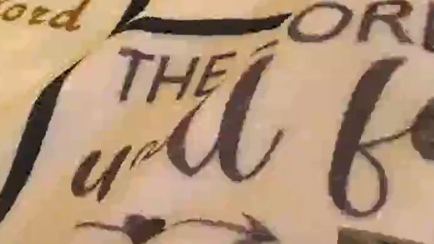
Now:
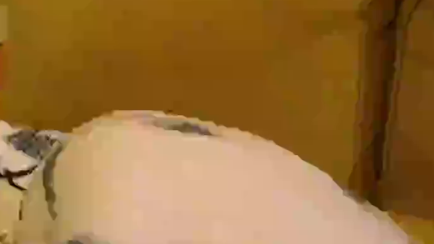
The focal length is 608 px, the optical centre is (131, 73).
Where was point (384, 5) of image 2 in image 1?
out of view
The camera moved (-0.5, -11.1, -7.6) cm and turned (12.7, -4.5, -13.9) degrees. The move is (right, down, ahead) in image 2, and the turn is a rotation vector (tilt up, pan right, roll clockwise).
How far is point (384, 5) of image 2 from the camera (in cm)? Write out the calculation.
Match in image 1: out of view, so can't triangulate
Depth: about 62.1 cm
